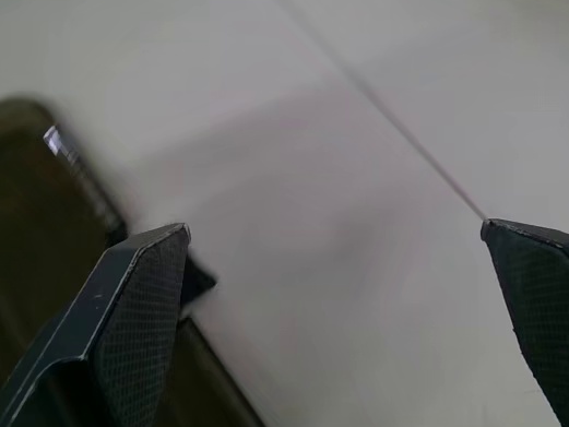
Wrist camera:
what depth is pixel (154, 343) at
A rough figure will do. Reply in plain English. It's about 8 cm away.
For my depth test, please say which of pixel (225, 197) and pixel (107, 369) is the farther object. Reply in plain English. Pixel (225, 197).
Which is further into the scene, pixel (128, 322) or pixel (423, 121)? Reply in plain English. Pixel (423, 121) is deeper.
How much distance lies between pixel (154, 343) and pixel (305, 51), point to point? A rough figure will do. Reply in plain English. 24 cm
